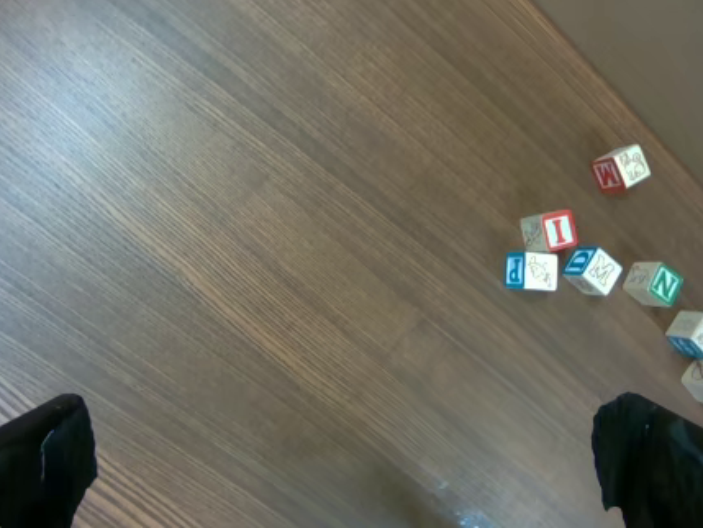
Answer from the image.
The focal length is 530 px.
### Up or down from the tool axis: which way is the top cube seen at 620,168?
Down.

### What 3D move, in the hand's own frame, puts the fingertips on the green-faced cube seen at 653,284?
Right: 0.260 metres; down: 0.170 metres; forward: 0.325 metres.

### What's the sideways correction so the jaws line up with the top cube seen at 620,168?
Right: 0.230 metres.

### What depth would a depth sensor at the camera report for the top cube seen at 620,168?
0.459 metres.

